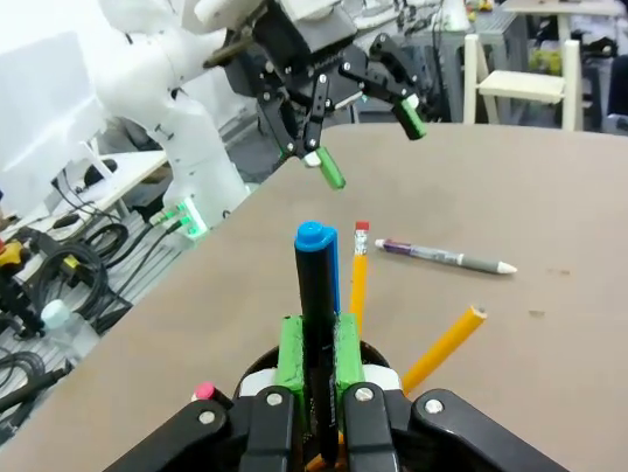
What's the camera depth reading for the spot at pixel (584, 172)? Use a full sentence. The spot at pixel (584, 172) lies at roughly 17.2 in from the camera.
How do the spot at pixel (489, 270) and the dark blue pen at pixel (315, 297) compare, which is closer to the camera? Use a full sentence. Of the two, the spot at pixel (489, 270) and the dark blue pen at pixel (315, 297), the one nearest the camera is the dark blue pen at pixel (315, 297).
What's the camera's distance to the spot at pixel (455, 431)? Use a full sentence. The depth at the spot at pixel (455, 431) is 3.3 in.
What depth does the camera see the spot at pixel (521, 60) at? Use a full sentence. From the lens, the spot at pixel (521, 60) is about 87.8 in away.
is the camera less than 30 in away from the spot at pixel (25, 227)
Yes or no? no
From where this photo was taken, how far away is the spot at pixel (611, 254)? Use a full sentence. By my estimate, the spot at pixel (611, 254) is 12.8 in from the camera.
